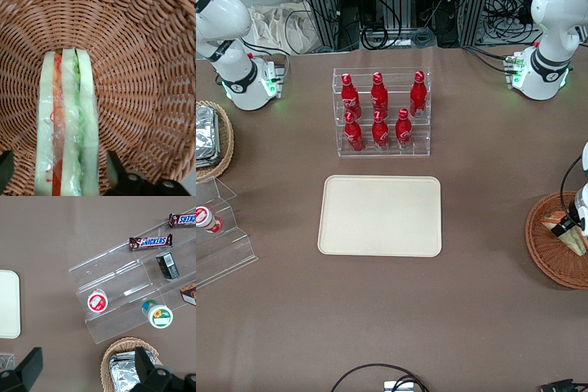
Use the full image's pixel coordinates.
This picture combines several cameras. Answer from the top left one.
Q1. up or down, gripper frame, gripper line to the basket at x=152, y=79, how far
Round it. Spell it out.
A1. seven centimetres up

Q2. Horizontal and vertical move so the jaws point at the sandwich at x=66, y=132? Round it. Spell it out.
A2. one centimetre to the right, three centimetres up

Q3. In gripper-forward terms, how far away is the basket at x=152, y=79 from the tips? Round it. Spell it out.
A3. four centimetres

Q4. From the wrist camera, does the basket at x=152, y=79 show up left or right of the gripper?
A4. right

